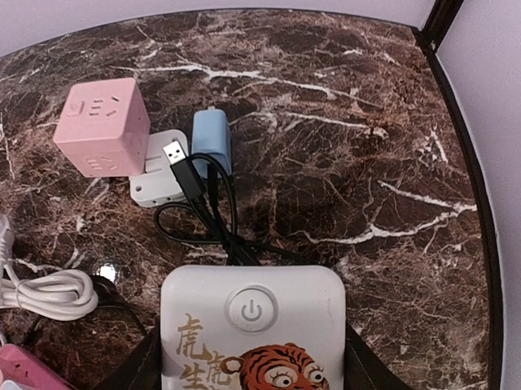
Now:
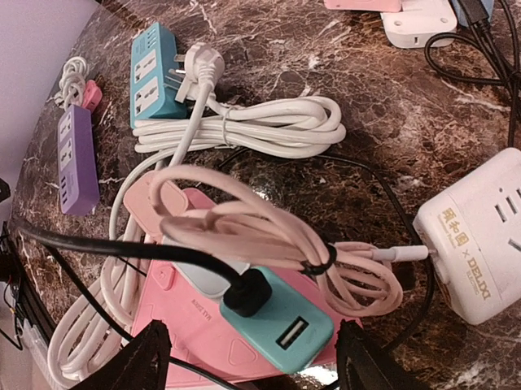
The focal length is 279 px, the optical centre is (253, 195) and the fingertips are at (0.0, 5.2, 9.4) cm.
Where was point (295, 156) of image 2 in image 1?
[68, 319]
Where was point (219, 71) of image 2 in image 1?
[9, 242]
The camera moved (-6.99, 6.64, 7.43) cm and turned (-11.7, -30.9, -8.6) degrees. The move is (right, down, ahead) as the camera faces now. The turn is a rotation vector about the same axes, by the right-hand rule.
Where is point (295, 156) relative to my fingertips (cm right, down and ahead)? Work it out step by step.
In image 1: (68, 319)
Lens distortion: too large to triangulate
Depth ≈ 17.0 cm
Right of the camera = (x - centre x) × depth / focal length = (295 - 253) × 17.0 / 279 = 2.6 cm
Down from the camera = (y - centre y) × depth / focal length = (156 - 195) × 17.0 / 279 = -2.4 cm
From the fingertips = (right, down, depth) - fingertips = (2.6, -2.4, 17.0) - (0.0, 5.2, 9.4) = (2.6, -7.6, 7.6) cm
Between the fingers? no
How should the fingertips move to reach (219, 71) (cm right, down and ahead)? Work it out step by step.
In image 1: (9, 242)
Lens distortion: too large to triangulate
Depth ≈ 20.1 cm
Right of the camera ≈ -2.6 cm
Down from the camera ≈ -9.7 cm
From the fingertips = (right, down, depth) - fingertips = (-2.6, -9.7, 20.1) - (0.0, 5.2, 9.4) = (-2.6, -14.9, 10.7) cm
Between the fingers? no
